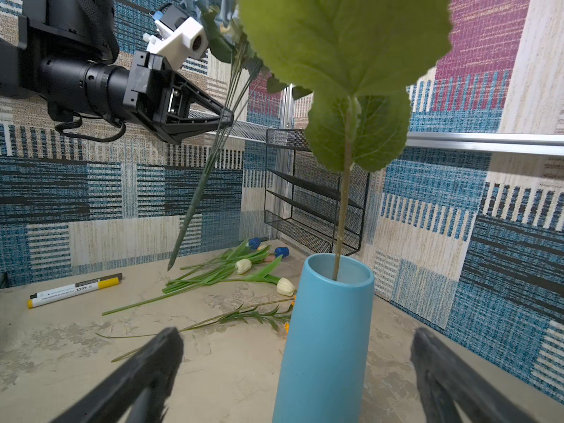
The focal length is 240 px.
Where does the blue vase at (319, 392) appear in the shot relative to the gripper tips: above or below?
below
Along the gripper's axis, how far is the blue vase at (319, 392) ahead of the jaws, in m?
approximately 0.064 m
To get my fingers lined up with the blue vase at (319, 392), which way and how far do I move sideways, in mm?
right: 24 mm
